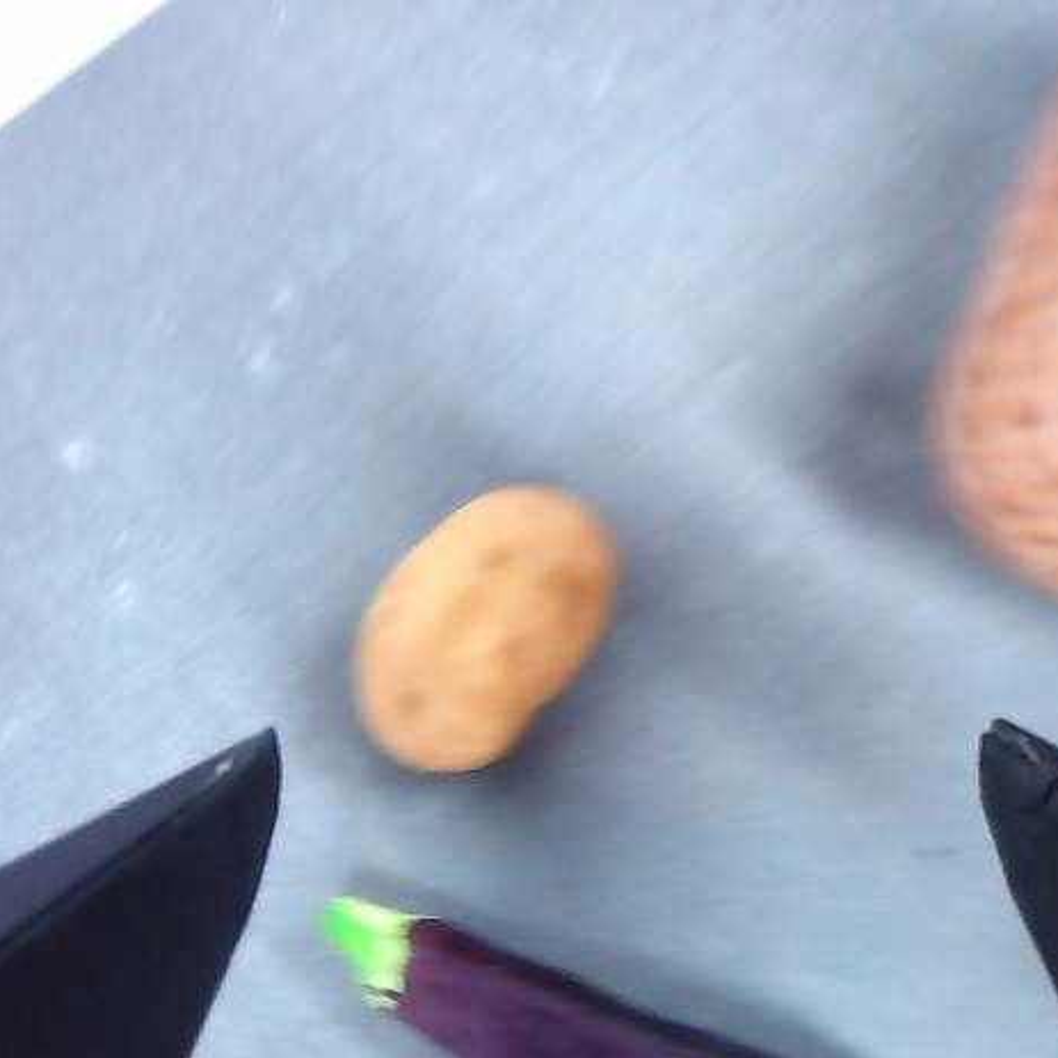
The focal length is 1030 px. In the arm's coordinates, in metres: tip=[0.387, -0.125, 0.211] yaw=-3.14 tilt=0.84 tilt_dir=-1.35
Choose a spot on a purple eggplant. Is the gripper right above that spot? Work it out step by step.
Purple eggplant: pixel (538, 1034)
Spot straight below the gripper: (792, 928)
Gap right in the picture ≈ -0.064 m
Gap up in the picture ≈ -0.027 m
Picture right, in the arm's axes = (cos(yaw), sin(yaw)) = (cos(-3.14), sin(-3.14)) = (-1.000, -0.002)
Picture up, in the arm's axes = (-sin(yaw), cos(yaw)) = (0.002, -1.000)
Move = gap right × picture right + gap up × picture up = -0.064 × (-1.000, -0.002) + (-0.027) × (0.002, -1.000) = (0.064, 0.027) m
New position = tip + move = (0.387, -0.125) + (0.064, 0.027) = (0.451, -0.098) m
Length of the move = √(0.064² + 0.027²) = 0.069 m
Lined up (within 0.02 m)? 0.069 ≥ 0.02, so no
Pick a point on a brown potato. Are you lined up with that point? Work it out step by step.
Brown potato: pixel (487, 618)
Spot straight below the gripper: (792, 928)
Gap right in the picture ≈ -0.075 m
Gap up in the picture ≈ 0.081 m
Picture right, in the arm's axes = (cos(yaw), sin(yaw)) = (cos(-3.14), sin(-3.14)) = (-1.000, -0.002)
Picture up, in the arm's axes = (-sin(yaw), cos(yaw)) = (0.002, -1.000)
Move = gap right × picture right + gap up × picture up = -0.075 × (-1.000, -0.002) + 0.081 × (0.002, -1.000) = (0.075, -0.081) m
New position = tip + move = (0.387, -0.125) + (0.075, -0.081) = (0.462, -0.206) m
Length of the move = √(0.075² + (-0.081)²) = 0.110 m
Lined up (within 0.02 m)? 0.110 ≥ 0.02, so no
